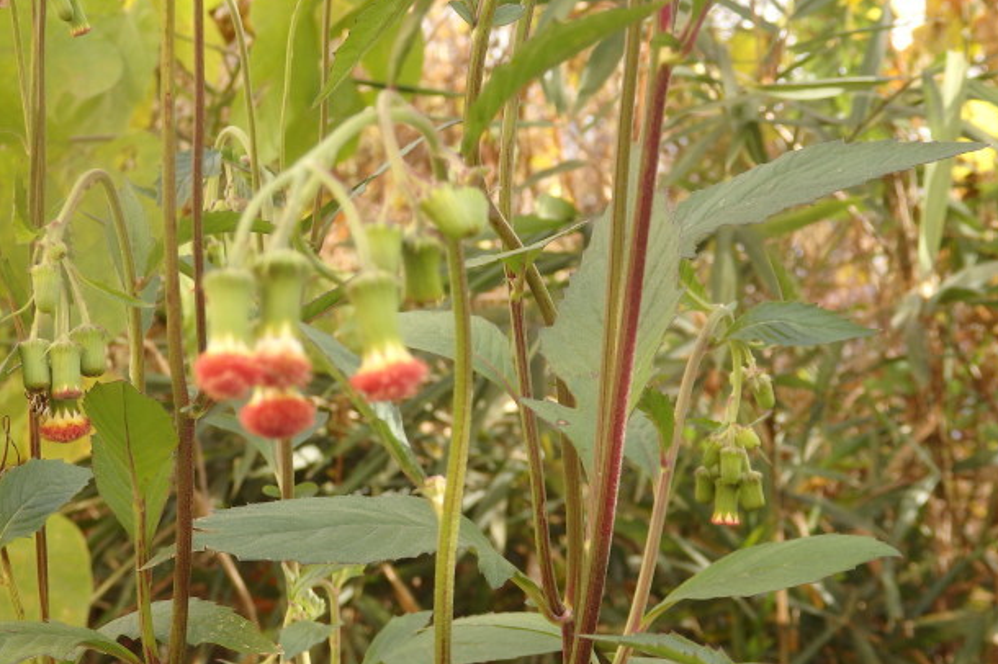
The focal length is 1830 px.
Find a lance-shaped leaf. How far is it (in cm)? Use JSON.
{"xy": [800, 183], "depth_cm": 24.1}
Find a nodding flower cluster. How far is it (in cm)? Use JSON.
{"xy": [59, 354], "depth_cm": 28.0}
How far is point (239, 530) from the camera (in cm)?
24.4
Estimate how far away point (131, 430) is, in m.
0.263
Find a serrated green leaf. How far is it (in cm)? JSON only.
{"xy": [339, 532], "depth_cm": 24.4}
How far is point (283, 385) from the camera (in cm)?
18.7
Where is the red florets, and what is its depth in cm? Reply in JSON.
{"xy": [277, 412], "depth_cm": 18.9}
